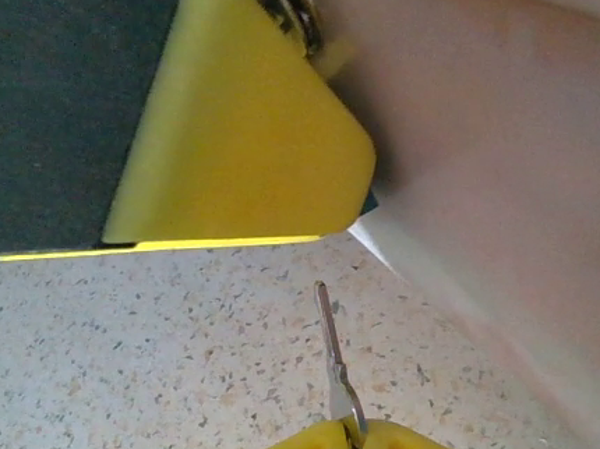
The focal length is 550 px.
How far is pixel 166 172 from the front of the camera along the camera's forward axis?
63 millimetres

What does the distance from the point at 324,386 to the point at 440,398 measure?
38mm

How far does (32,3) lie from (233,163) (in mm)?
26

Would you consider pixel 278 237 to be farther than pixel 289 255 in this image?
No

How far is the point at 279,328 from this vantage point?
0.196m

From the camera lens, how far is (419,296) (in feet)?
0.580

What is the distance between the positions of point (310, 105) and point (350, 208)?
0.061 ft

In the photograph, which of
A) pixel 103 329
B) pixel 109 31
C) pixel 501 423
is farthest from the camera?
pixel 103 329

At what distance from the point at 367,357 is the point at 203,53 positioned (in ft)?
0.432

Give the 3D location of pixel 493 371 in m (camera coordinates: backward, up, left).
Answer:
(-0.153, -0.043, -0.056)

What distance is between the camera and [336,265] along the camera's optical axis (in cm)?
19.9

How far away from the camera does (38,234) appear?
0.060m

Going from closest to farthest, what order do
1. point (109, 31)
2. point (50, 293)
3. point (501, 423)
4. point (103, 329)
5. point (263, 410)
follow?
1. point (109, 31)
2. point (501, 423)
3. point (263, 410)
4. point (103, 329)
5. point (50, 293)

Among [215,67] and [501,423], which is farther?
[501,423]

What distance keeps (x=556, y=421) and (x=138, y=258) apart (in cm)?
18.2

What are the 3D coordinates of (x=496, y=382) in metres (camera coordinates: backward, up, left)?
(-0.151, -0.046, -0.057)

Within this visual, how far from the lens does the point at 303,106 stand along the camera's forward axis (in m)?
0.073

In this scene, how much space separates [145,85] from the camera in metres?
0.062

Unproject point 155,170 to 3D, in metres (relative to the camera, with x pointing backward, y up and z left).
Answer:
(-0.062, 0.006, 0.016)

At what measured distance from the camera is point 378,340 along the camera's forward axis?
0.175 m

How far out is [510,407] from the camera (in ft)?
0.478

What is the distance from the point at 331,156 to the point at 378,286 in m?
0.113

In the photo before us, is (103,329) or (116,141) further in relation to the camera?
(103,329)
